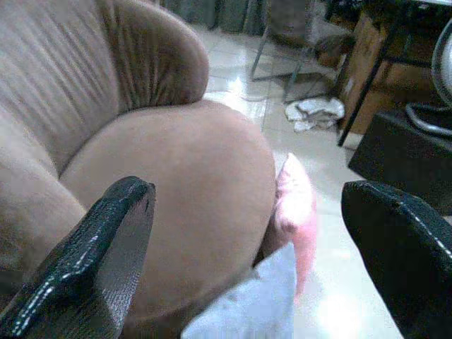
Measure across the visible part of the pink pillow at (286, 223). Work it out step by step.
Actual size ≈ 11.1 cm
Edge pixels: (270, 220), (316, 230)
Size in the image = sqrt((316 - 270)^2 + (230 - 220)^2) = 47 px
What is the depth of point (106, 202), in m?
0.07
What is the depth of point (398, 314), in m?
0.08
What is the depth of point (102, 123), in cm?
77.2
